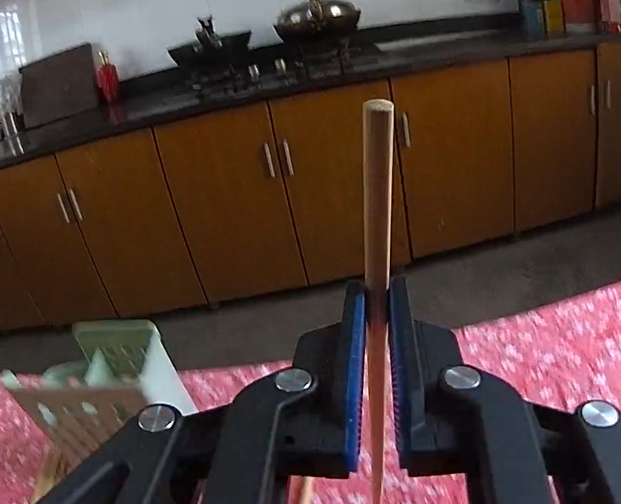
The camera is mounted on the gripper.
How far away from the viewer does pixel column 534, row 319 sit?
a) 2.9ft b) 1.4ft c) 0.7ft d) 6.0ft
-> b
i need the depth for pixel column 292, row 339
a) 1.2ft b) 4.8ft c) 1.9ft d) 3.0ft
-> b
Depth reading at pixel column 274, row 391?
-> 0.3ft
